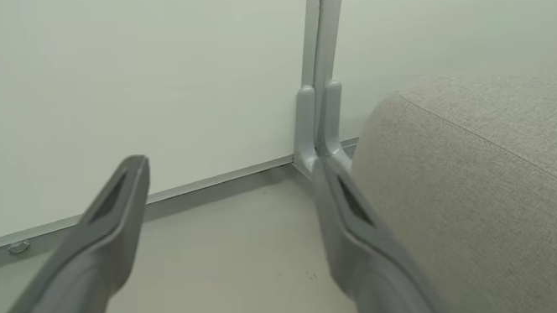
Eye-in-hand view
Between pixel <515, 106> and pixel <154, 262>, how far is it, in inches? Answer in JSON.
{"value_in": 23.5}

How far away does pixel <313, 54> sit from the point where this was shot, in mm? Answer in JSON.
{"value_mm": 821}

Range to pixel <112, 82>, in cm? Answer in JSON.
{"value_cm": 63.0}

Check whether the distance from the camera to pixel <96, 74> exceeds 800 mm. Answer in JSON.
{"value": false}

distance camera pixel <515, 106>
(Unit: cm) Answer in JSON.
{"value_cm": 51.9}

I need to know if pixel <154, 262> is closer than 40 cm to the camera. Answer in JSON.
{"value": false}

